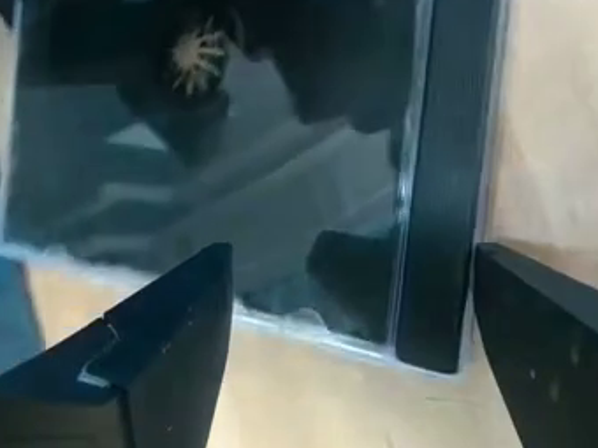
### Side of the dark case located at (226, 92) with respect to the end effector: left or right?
Looks like left.

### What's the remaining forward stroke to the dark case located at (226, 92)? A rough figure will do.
Something like 0.05 m.

